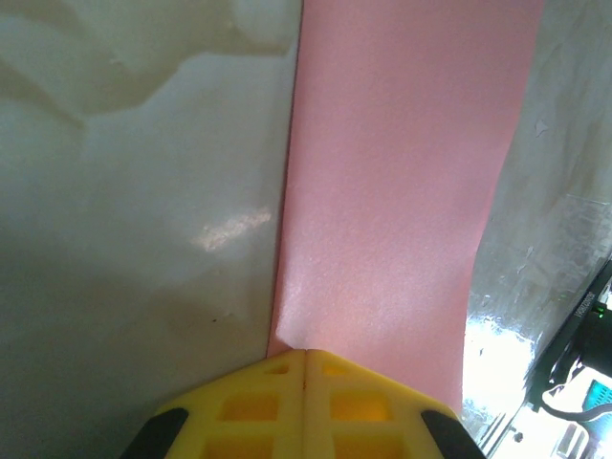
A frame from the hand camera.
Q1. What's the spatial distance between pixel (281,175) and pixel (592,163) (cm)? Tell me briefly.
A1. I get 24.1 cm.

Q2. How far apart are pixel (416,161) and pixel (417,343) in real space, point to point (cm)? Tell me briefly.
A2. 6.9 cm or so.

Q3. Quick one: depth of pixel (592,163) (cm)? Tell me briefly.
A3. Its depth is about 22.6 cm.

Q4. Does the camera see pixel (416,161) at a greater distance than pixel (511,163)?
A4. no

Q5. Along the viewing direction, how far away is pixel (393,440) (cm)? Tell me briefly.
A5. Roughly 5.9 cm.

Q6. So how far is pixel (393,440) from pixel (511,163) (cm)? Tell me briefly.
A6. About 12.1 cm, straight-line.

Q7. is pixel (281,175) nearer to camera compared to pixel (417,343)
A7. yes

